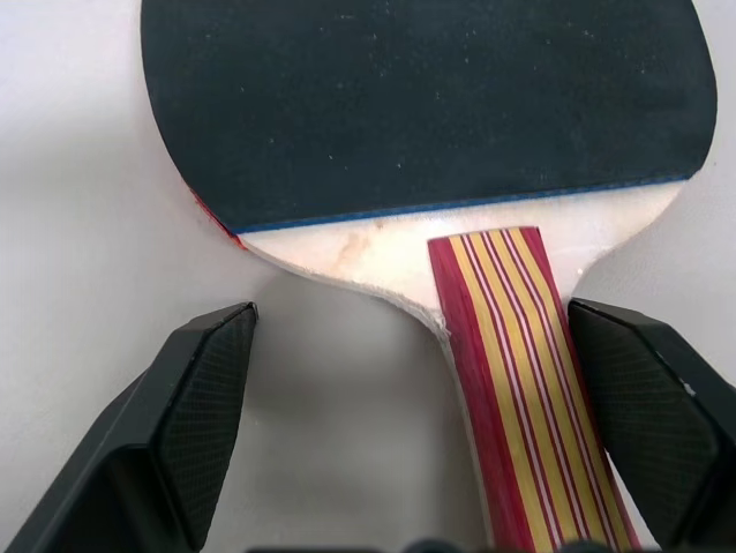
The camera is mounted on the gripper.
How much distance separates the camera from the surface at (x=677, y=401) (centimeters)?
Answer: 6.6 centimeters
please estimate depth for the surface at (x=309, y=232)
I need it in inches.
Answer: 3.8 inches
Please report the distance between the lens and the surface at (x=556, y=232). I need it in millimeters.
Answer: 103 millimeters
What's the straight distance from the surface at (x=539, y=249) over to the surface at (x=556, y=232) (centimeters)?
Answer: 1.0 centimeters
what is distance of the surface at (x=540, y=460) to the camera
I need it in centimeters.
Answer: 8.0 centimeters
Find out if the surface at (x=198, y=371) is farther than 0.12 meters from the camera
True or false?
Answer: false
